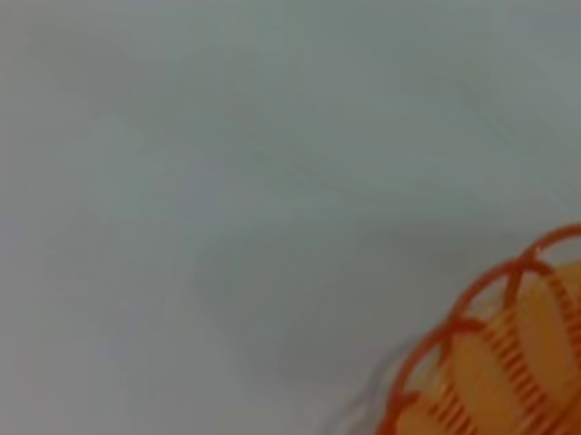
From the camera's viewpoint, the farther of the spot at pixel (550, 197) and the spot at pixel (459, 357) is the spot at pixel (550, 197).
The spot at pixel (172, 14) is at a depth of 0.447 meters.
The distance from the spot at pixel (290, 63) to the spot at pixel (550, 197) is 0.106 meters.
Relative to the camera, the spot at pixel (38, 349) sits at a depth of 0.343 meters.
Straight-line distance, the spot at pixel (560, 428) to the spot at pixel (524, 89): 0.155 meters.
Of the spot at pixel (560, 428) and the spot at pixel (524, 89), the one in front from the camera's view is the spot at pixel (560, 428).
